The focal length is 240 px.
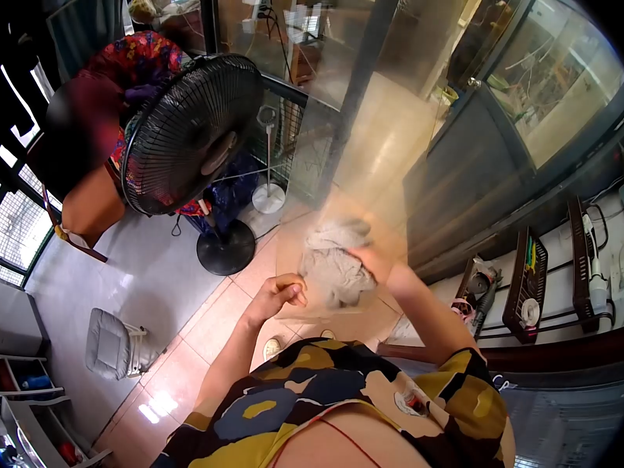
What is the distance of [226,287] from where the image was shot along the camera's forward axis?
4.549 ft

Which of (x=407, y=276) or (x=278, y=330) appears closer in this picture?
(x=407, y=276)

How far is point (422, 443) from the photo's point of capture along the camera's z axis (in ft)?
0.448

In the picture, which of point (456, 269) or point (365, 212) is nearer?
point (456, 269)

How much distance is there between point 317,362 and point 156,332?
1376mm

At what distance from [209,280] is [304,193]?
2.632 feet

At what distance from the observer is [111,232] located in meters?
1.292

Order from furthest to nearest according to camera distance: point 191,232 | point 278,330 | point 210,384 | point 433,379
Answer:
point 191,232 → point 278,330 → point 210,384 → point 433,379

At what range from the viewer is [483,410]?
6.26 inches

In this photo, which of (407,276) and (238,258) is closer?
(407,276)

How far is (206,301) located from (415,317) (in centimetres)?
132.0

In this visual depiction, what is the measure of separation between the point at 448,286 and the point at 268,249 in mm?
1131

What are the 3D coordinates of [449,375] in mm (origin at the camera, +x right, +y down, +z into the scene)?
(214, 213, 277)

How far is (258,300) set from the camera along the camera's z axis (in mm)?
441

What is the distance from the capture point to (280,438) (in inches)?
6.14

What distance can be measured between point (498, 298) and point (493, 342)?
18.9 cm

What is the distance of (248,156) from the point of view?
1403mm

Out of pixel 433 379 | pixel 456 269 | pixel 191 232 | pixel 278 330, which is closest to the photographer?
pixel 433 379

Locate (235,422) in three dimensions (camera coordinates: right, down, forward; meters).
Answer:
(-0.084, 0.211, 0.198)

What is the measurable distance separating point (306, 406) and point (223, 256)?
1371mm

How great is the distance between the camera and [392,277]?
0.400m

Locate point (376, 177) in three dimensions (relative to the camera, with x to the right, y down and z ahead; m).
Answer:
(0.398, -0.352, 1.415)

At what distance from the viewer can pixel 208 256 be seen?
1.487 metres
